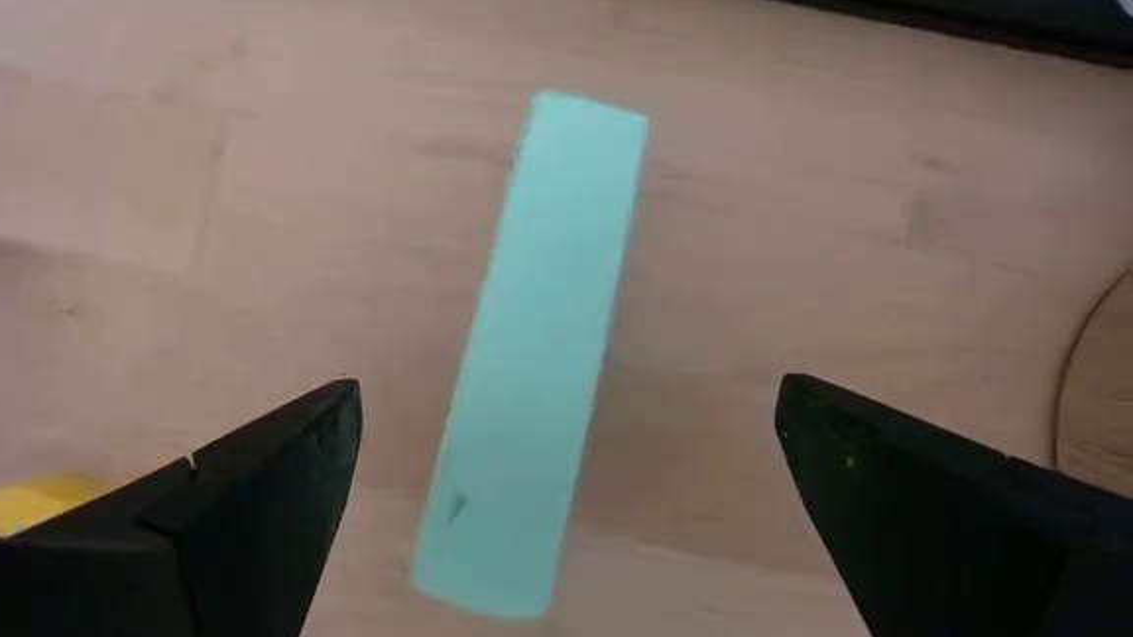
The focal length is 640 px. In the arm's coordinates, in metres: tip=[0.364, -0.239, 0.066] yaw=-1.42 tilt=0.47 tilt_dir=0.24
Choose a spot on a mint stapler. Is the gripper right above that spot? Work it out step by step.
Mint stapler: at (534, 347)
Going straight down, the gripper lands at: (563, 396)
Offset right in the image ≈ -0.007 m
Offset up in the image ≈ 0.010 m
Image right, in the arm's axes = (cos(yaw), sin(yaw)) = (cos(-1.42), sin(-1.42)) = (0.150, -0.989)
Image up, in the arm's axes = (-sin(yaw), cos(yaw)) = (0.989, 0.150)
Move = offset right · image right + offset up · image up = -0.007 · (0.150, -0.989) + 0.010 · (0.989, 0.150) = (0.009, 0.008) m
Goal = tip + move = (0.364, -0.239) + (0.009, 0.008) = (0.373, -0.231) m
Length of the move = √(0.009² + 0.008²) = 0.012 m
Lined up (within 0.02 m)? 0.012 < 0.02, so yes
